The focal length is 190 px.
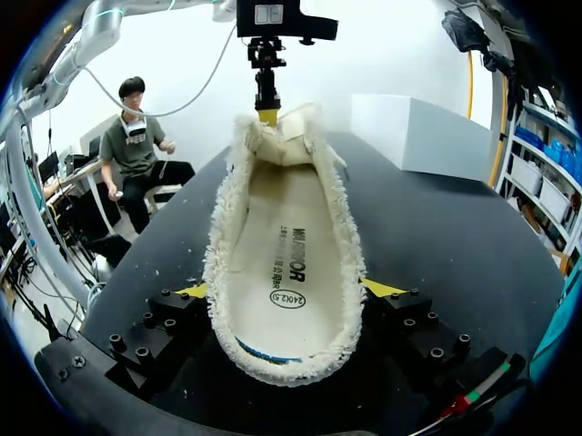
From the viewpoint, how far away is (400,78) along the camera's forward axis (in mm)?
1088

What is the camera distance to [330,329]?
0.079 meters

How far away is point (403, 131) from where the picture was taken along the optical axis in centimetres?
29.1

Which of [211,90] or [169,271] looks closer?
[169,271]

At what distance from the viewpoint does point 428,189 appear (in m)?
0.252

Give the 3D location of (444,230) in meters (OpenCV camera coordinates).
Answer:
(0.173, 0.017, 0.168)

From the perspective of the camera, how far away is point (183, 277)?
0.418 feet

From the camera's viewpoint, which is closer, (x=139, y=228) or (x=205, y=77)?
(x=139, y=228)

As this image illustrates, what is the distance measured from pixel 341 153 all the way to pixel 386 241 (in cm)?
27.9

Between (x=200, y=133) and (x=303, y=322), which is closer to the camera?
(x=303, y=322)

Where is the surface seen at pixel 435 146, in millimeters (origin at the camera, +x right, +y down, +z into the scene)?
(281, -134, 284)

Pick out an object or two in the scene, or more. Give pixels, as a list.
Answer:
- cream fleece-lined canvas shoe (281, 227)

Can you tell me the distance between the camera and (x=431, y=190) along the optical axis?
250 millimetres

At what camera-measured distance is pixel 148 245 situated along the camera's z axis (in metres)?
0.156

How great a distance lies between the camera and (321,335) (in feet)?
0.249

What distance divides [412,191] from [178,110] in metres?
1.730

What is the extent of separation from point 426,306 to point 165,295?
11.9cm

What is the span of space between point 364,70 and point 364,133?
3.686 ft
